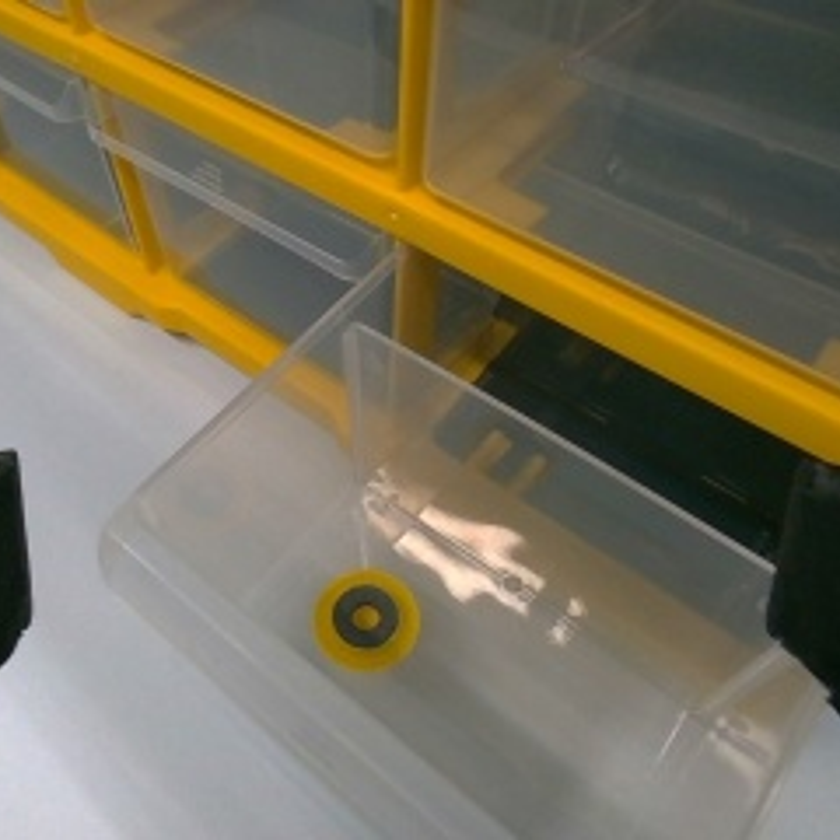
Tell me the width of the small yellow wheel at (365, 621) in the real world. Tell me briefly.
My estimate is 0.028 metres.
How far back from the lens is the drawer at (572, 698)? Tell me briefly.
The depth is 0.221 metres.
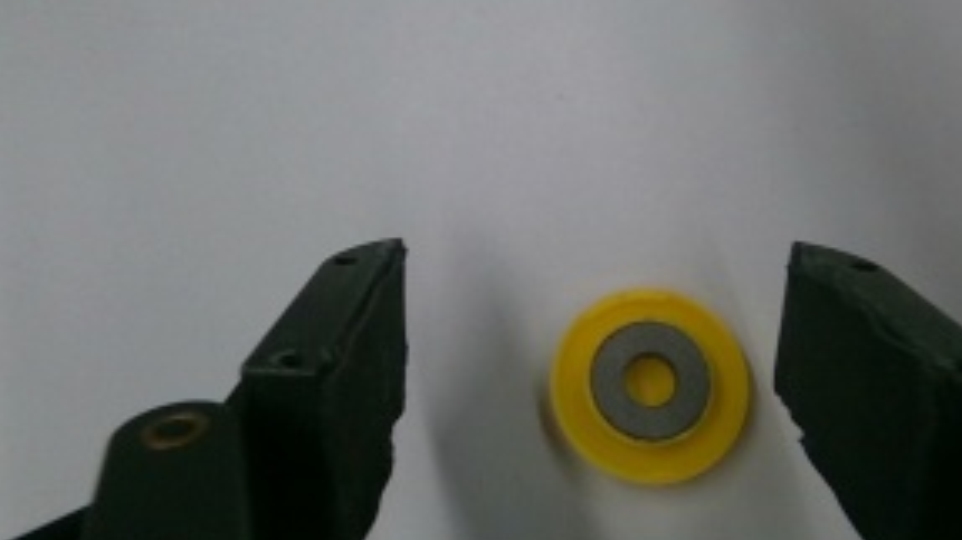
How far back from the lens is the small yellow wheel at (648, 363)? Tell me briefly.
The depth is 0.113 metres.
